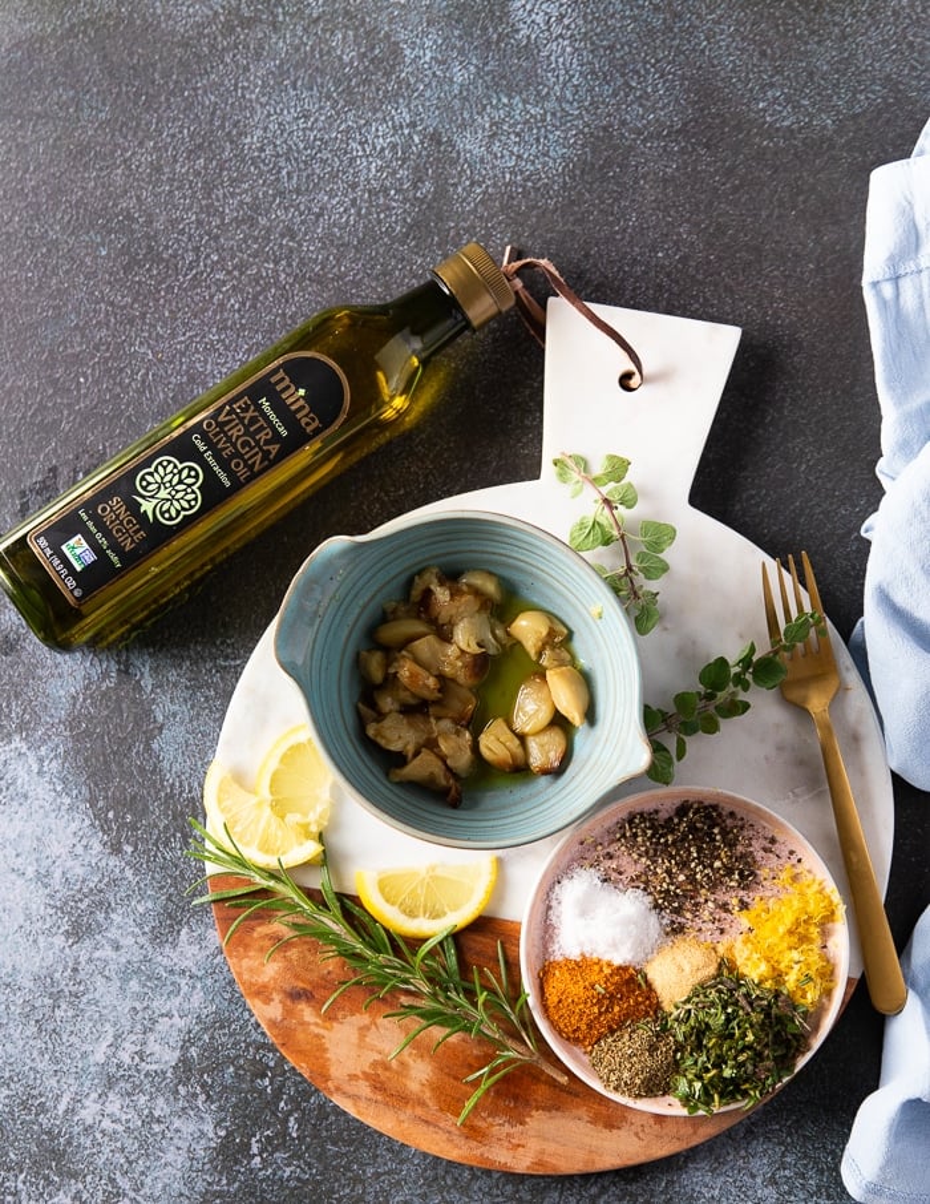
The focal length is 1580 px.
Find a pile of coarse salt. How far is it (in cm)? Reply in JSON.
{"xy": [602, 921], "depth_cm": 68.6}
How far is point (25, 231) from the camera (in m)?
0.775
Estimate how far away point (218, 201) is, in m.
0.767
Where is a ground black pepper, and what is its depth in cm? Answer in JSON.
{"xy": [688, 857], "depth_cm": 69.2}
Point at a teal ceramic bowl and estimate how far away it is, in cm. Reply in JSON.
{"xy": [525, 574], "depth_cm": 68.4}
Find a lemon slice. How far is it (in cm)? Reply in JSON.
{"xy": [427, 895], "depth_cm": 70.3}
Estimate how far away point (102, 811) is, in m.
0.759
